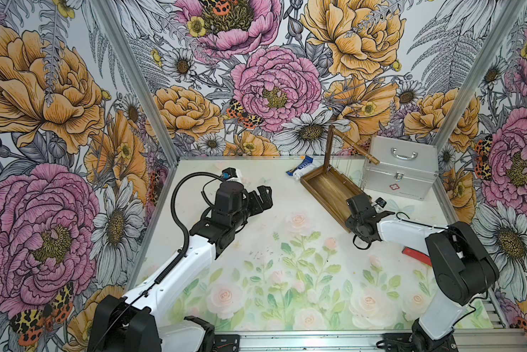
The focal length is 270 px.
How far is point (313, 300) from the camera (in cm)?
84.1
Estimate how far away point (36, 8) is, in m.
0.598
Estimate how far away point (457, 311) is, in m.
0.552
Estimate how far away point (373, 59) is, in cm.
93.5
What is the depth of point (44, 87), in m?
0.613
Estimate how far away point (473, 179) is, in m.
1.002
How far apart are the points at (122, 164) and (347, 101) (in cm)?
84.2
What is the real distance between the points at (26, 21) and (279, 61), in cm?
64.1
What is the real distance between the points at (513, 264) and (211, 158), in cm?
121.3
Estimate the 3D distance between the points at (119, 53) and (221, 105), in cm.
35.6
